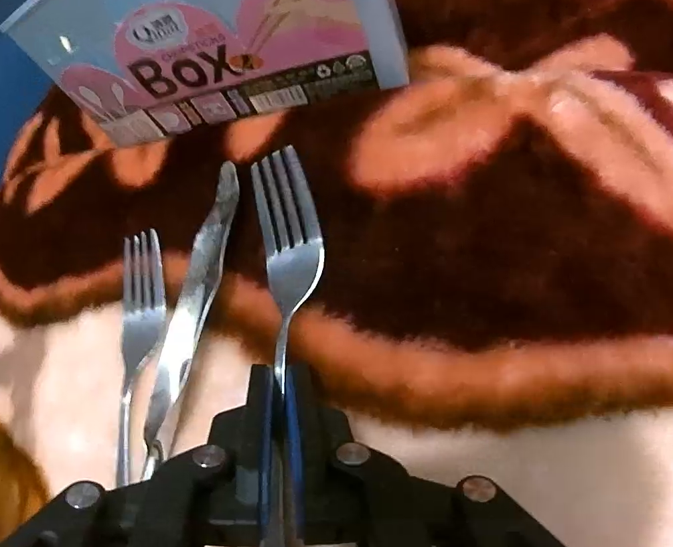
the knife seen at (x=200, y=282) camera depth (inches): 5.7
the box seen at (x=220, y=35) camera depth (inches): 5.7
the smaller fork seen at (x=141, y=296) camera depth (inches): 6.1
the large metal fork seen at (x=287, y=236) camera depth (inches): 5.6
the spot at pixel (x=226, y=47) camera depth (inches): 6.0
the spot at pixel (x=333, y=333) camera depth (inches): 4.9
